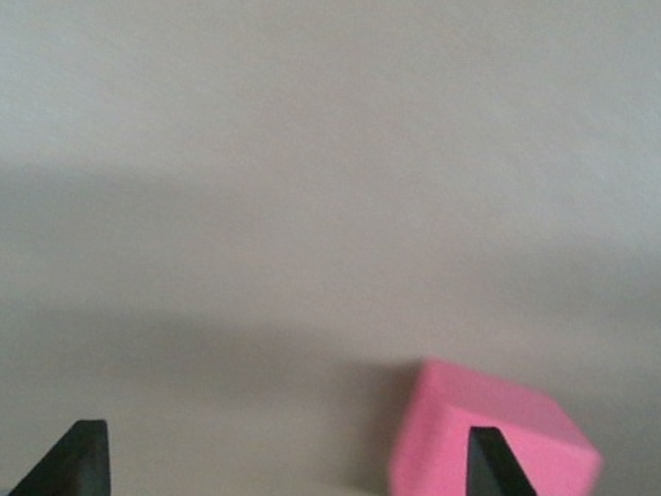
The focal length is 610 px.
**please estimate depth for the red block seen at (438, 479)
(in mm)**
Approximately 228mm.

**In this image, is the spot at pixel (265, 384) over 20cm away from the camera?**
yes

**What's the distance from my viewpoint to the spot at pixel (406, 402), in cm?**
Approximately 28.7cm.

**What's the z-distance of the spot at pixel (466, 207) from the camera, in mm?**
Approximately 274mm.

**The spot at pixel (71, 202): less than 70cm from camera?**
yes

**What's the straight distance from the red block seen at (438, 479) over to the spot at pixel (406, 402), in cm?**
Approximately 6.1cm.

